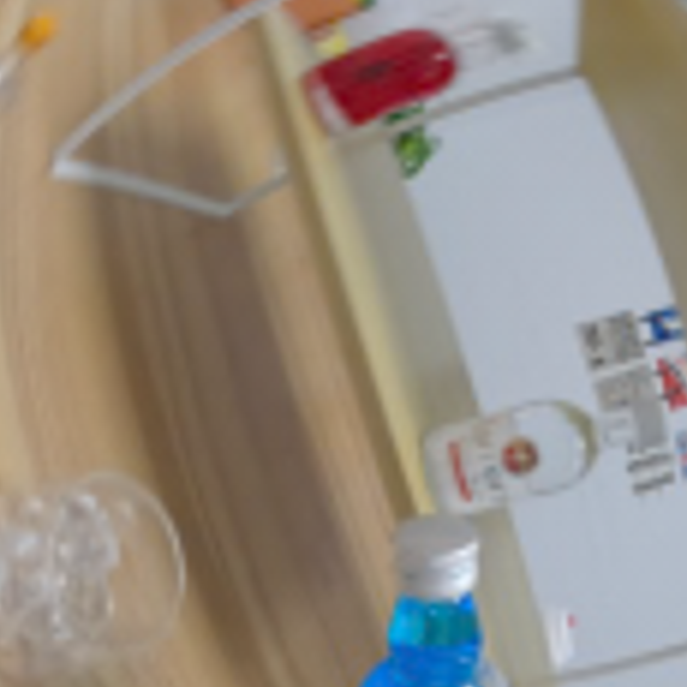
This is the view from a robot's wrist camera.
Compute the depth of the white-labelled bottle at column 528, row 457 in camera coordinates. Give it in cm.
18.5
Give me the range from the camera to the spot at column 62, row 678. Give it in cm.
17.2
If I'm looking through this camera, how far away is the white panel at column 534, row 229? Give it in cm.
190.5
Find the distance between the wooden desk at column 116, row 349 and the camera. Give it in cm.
29.2
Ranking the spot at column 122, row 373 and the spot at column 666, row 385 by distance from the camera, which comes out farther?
spot at column 666, row 385
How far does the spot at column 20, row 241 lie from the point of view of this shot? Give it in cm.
24.3
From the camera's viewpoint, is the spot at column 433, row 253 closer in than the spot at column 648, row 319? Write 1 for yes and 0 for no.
0
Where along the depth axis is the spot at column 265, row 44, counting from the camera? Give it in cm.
21.2
